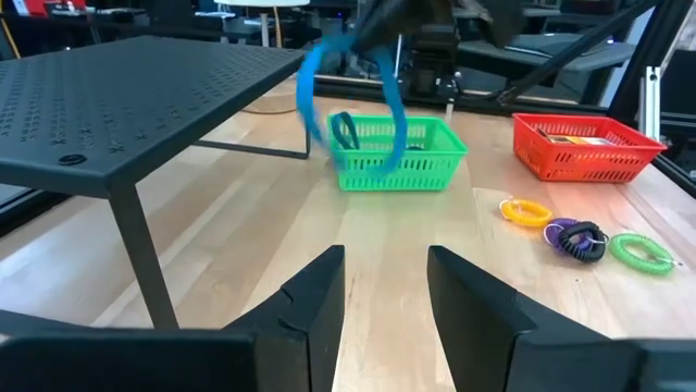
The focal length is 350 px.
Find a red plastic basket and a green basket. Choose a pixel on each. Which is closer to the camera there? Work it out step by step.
Red plastic basket: at (561, 162), depth ≈ 52.4 cm
Green basket: at (424, 173), depth ≈ 47.6 cm
Depths: 47.6 < 52.4
Answer: green basket
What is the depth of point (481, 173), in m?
0.564
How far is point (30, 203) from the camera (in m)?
0.399
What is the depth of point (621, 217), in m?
0.471
